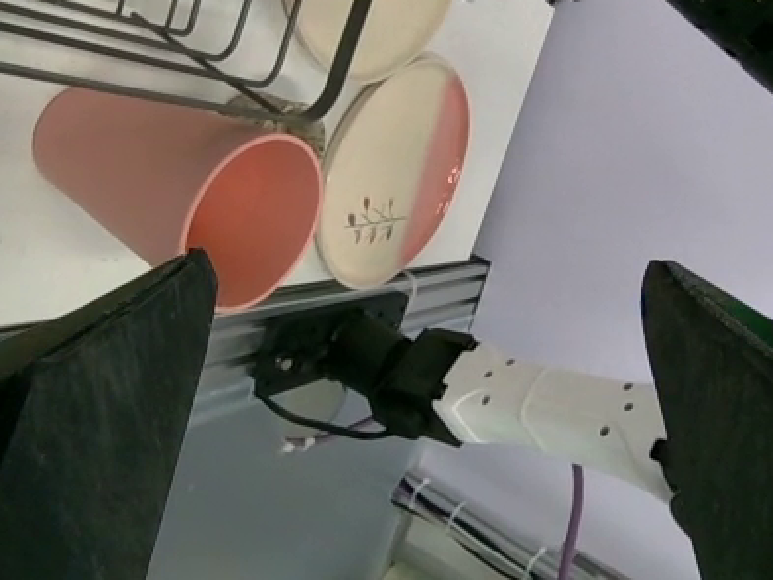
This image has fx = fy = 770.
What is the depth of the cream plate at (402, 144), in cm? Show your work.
Actual size ≈ 21.0 cm
Edges: (346, 283), (437, 57)
Size in the image = √((437 - 346)² + (283 - 57)²) = 244 px
Depth = focal length · actual size / size in the image = 770 · 21.0 / 244 = 66.3 cm
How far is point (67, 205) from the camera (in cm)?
41.1
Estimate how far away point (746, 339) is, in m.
0.099
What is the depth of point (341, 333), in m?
0.663
